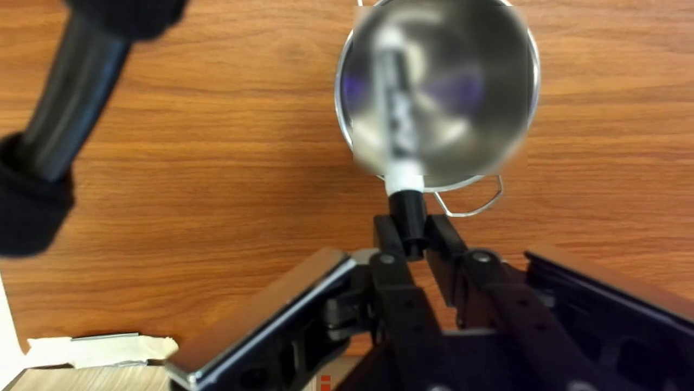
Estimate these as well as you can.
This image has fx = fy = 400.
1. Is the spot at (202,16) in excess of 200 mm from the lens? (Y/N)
Y
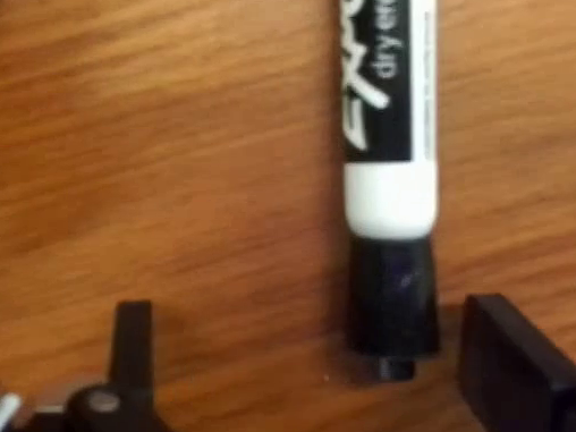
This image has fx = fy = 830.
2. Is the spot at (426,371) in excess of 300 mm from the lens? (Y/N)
N
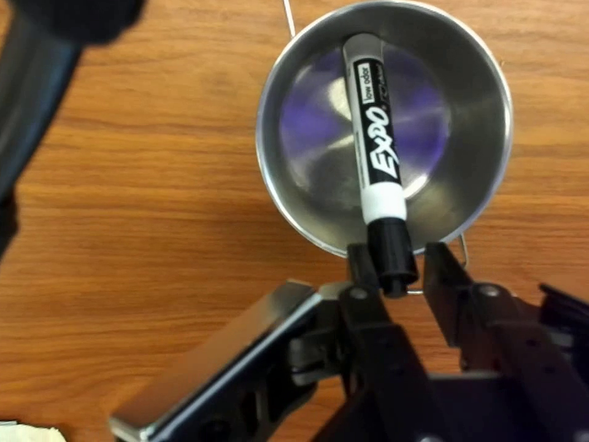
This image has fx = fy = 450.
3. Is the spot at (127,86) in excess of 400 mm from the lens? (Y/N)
N
